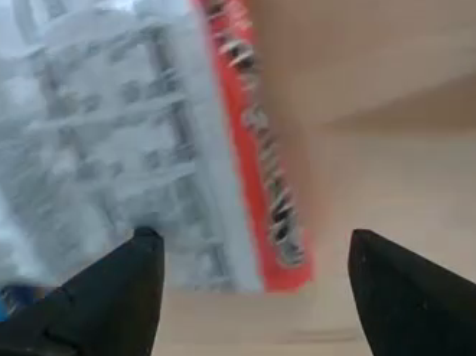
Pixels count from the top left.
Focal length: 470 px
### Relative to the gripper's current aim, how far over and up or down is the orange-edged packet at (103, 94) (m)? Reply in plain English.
Lining the jaws up with the orange-edged packet at (103, 94) requires a translation of 0.034 m left and 0.037 m up.

